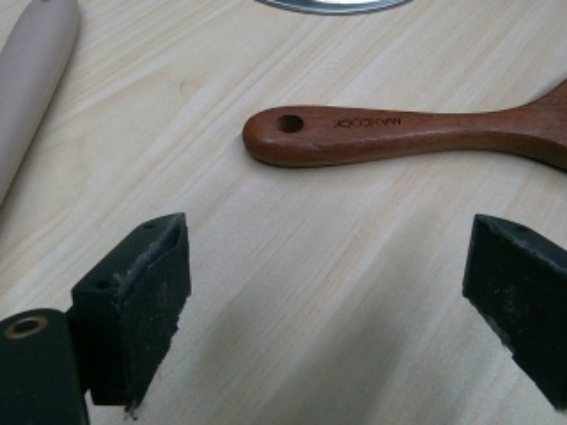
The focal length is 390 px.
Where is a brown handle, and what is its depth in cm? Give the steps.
Location: (298, 137)
Endpoints: (243, 136), (546, 134)
Apparent span = √((546 − 243)² + (136 − 134)²) = 303 px
True span ≈ 11.5 cm
Distance = focal length × true span ÷ apparent span = 390 × 11.5 ÷ 303 = 14.8 cm
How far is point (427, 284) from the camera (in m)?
0.131
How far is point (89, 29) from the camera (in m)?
0.181
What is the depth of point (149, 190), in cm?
14.3
